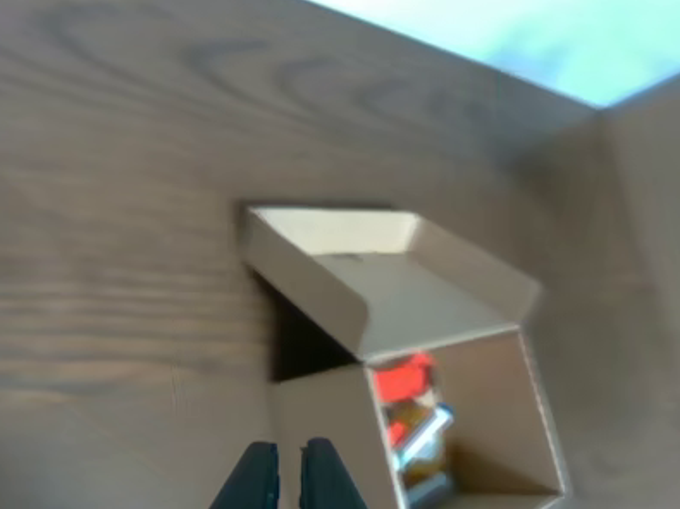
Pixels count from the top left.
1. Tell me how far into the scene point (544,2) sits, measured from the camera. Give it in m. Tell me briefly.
It's roughly 0.719 metres from the lens.
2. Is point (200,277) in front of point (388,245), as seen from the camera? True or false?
True.
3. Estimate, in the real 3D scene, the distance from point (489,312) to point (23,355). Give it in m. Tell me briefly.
The distance is about 0.355 metres.
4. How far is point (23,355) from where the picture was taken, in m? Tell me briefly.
Its depth is about 0.298 metres.
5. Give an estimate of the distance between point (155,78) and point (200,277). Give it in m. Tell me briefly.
0.159 metres
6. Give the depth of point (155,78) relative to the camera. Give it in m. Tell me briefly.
I'd estimate 0.421 metres.
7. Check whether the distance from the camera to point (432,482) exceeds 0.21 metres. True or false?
True.
